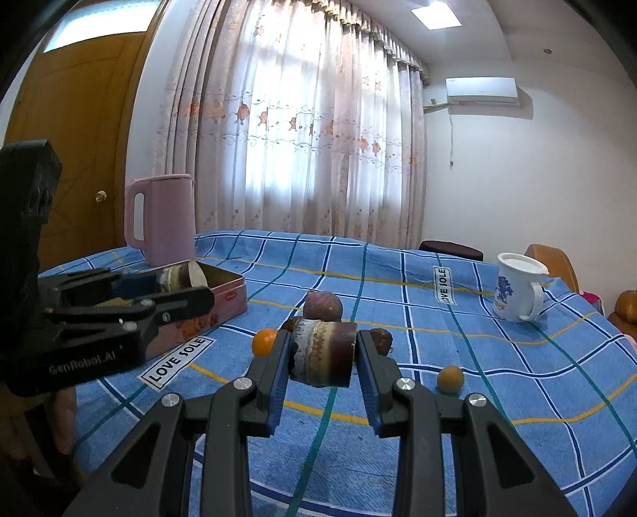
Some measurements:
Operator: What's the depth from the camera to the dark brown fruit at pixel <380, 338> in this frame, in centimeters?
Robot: ~22.2 cm
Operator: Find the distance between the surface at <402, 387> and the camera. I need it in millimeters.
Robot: ~73 mm
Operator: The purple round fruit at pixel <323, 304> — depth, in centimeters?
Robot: ~26.5 cm
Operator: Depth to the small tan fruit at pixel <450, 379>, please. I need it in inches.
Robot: ~7.0 in
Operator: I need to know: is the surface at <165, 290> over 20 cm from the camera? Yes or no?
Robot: no
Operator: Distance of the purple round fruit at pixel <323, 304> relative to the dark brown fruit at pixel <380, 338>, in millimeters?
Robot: ~75 mm
